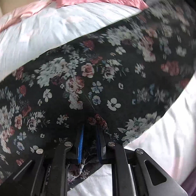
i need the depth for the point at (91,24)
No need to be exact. roughly 24 centimetres
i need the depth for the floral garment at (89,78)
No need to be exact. roughly 12 centimetres
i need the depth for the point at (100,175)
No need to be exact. roughly 11 centimetres
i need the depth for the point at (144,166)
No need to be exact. roughly 5 centimetres
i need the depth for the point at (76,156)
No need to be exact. roughly 6 centimetres
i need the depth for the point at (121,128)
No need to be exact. roughly 11 centimetres
